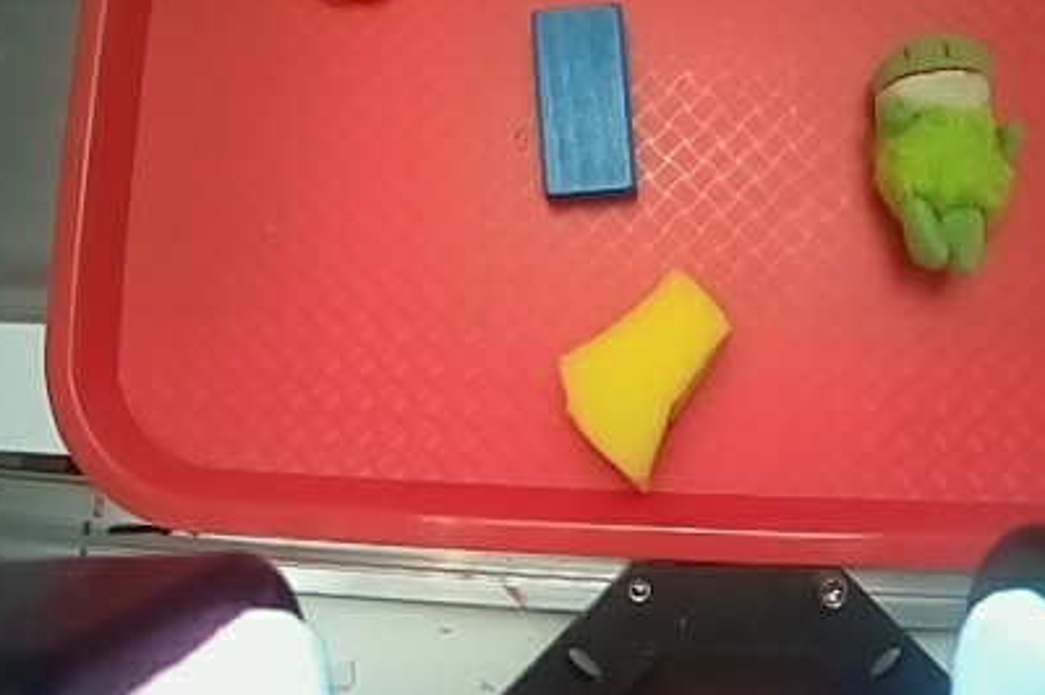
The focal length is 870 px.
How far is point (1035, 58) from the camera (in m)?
0.288
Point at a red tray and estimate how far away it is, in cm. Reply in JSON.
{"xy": [680, 440], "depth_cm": 28.0}
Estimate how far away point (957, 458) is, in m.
0.277
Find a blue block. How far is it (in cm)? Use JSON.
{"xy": [586, 103], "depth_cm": 28.2}
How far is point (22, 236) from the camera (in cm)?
30.9
